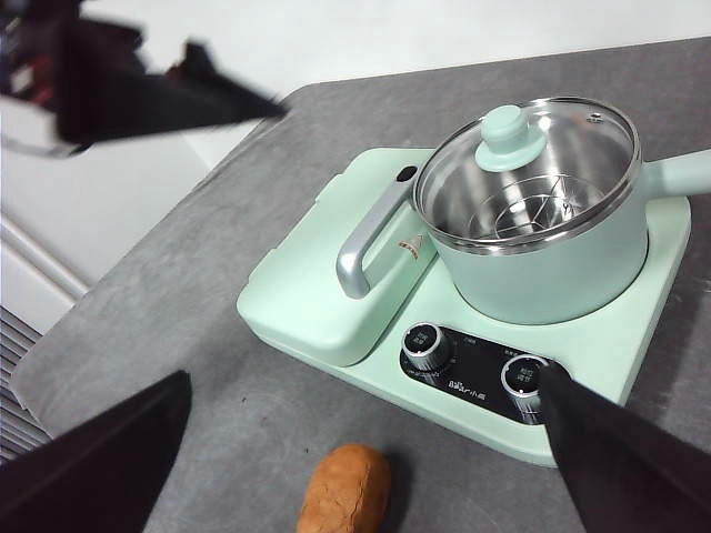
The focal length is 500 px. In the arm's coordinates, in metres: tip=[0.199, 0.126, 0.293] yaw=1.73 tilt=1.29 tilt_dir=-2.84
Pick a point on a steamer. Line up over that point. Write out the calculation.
Steamer: pixel (556, 267)
Where the gripper would land: below the image
Gap right in the image ≈ 0.064 m
Gap up in the image ≈ 0.177 m
Image right, in the arm's axes = (cos(yaw), sin(yaw)) = (cos(1.73), sin(1.73)) = (-0.159, 0.987)
Image up, in the arm's axes = (-sin(yaw), cos(yaw)) = (-0.987, -0.159)
Move = gap right × image right + gap up × image up = 0.064 × (-0.159, 0.987) + 0.177 × (-0.987, -0.159) = (-0.185, 0.035) m
Target = tip + move = (0.199, 0.126) + (-0.185, 0.035) = (0.014, 0.161) m
Length of the move = √((-0.185)² + 0.035²) = 0.188 m
Already lined up (within 0.02 m)? 0.188 ≥ 0.02, so no
